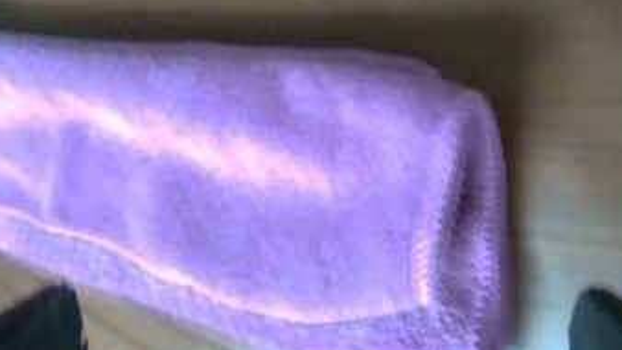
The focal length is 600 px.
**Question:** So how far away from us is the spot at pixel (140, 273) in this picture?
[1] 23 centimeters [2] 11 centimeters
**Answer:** [1] 23 centimeters

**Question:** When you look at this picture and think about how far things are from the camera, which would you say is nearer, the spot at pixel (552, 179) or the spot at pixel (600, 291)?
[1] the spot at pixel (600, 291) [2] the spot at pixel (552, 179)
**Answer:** [1] the spot at pixel (600, 291)

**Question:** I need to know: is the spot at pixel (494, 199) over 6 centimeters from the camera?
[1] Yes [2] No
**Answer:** [1] Yes

